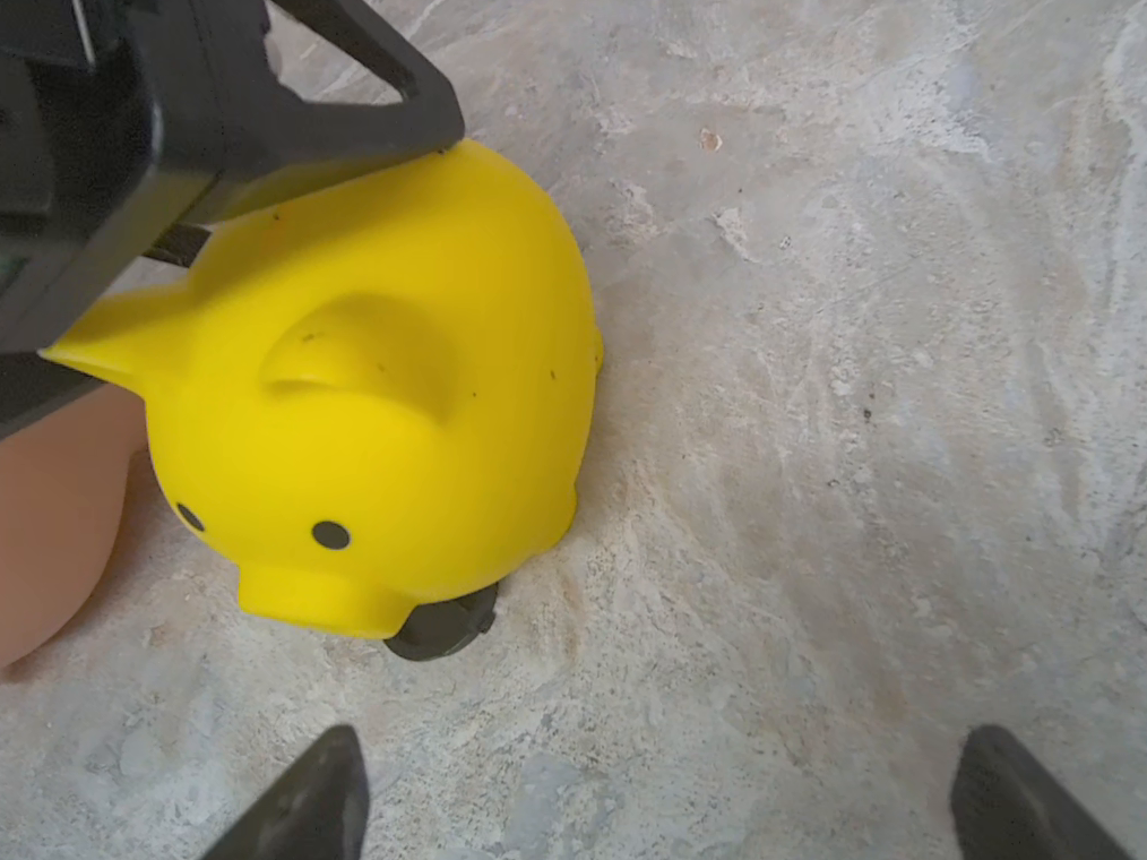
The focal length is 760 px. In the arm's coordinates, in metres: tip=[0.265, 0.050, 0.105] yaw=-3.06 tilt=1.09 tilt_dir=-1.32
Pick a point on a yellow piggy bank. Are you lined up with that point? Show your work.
Yellow piggy bank: at (365, 361)
Going straight down, the gripper lands at: (791, 815)
Error right in the picture ≈ -0.063 m
Error up in the picture ≈ 0.066 m
Picture right, in the arm's axes = (cos(yaw), sin(yaw)) = (cos(-3.06), sin(-3.06)) = (-0.997, -0.082)
Picture up, in the arm's axes = (-sin(yaw), cos(yaw)) = (0.082, -0.997)
Move = error right × picture right + error up × picture up = -0.063 × (-0.997, -0.082) + 0.066 × (0.082, -0.997) = (0.068, -0.061) m
New position = tip + move = (0.265, 0.050) + (0.068, -0.061) = (0.333, -0.011) m
Length of the move = √(0.068² + (-0.061)²) = 0.091 m
Lined up (within 0.02 m)? 0.091 ≥ 0.02, so no
